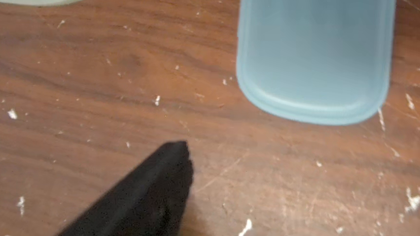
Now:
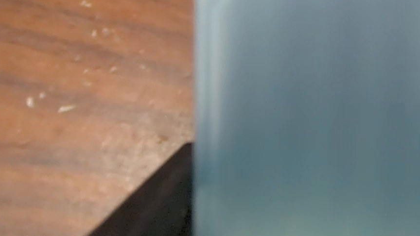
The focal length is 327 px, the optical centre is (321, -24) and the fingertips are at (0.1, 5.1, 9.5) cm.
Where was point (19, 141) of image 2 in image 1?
[218, 104]
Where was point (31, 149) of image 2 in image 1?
[224, 109]
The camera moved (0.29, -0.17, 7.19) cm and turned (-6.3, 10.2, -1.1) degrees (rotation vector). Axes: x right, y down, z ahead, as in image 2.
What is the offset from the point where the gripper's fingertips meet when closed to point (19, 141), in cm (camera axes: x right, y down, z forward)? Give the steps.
Match in image 1: (218, 104)
Lens distortion: small
Without the rotation = (218, 104) rotated by (6.3, -10.2, 1.1) degrees = (152, 69)
Disparity in x = 152 − 19 = 133 px
Pixels from centre = 152 − 321 = -169 px
Depth = (focal length × move right − pixels from centre × move ahead) ÷ disparity = (327 × 0.29 − (-169) × 7.19) ÷ 133 = (94.83 − (-1215.11)) ÷ 133 = 1309.94 ÷ 133 = 9.8 cm
Right of the camera ≈ -9.2 cm
Down from the camera ≈ 4.6 cm
Offset = (right, down, depth) − fingertips = (-9.2, 4.6, 9.8) − (0.1, 5.1, 9.5) = (-9.3, -0.5, 0.3) cm
Between the fingers? no
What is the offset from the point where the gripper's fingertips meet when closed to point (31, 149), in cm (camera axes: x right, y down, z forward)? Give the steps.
Match in image 1: (224, 109)
Lens distortion: small
Without the rotation = (224, 109) rotated by (6.3, -10.2, 1.1) degrees = (159, 74)
Disparity in x = 159 − 31 = 128 px
Pixels from centre = 159 − 321 = -162 px
Depth = (focal length × move right − pixels from centre × move ahead) ÷ disparity = (327 × 0.29 − (-162) × 7.19) ÷ 128 = (94.83 − (-1164.78)) ÷ 128 = 1259.61 ÷ 128 = 9.8 cm
Right of the camera ≈ -8.7 cm
Down from the camera ≈ 4.9 cm
Offset = (right, down, depth) − fingertips = (-8.7, 4.9, 9.8) − (0.1, 5.1, 9.5) = (-8.8, -0.2, 0.3) cm
Between the fingers? no
